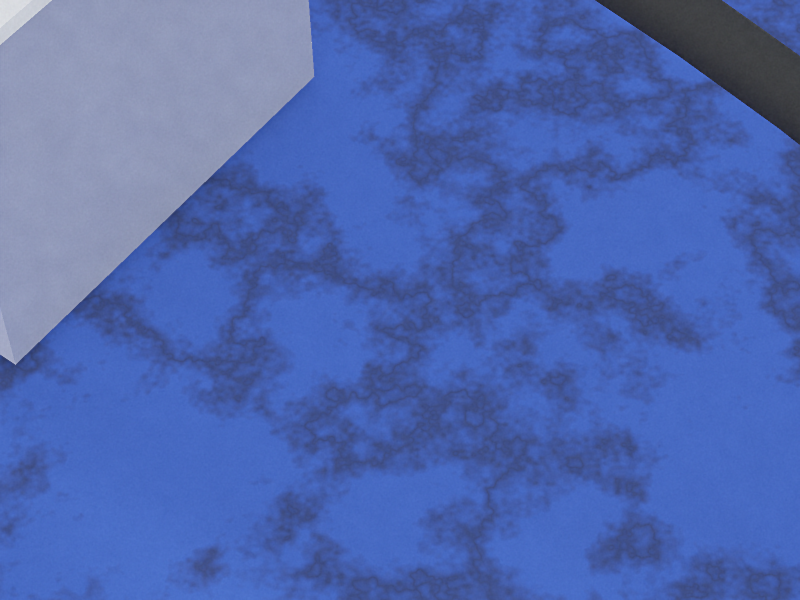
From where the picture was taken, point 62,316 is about fifty-eight centimetres away.
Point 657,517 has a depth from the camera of fifty-four centimetres.
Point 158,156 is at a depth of fifty-eight centimetres.
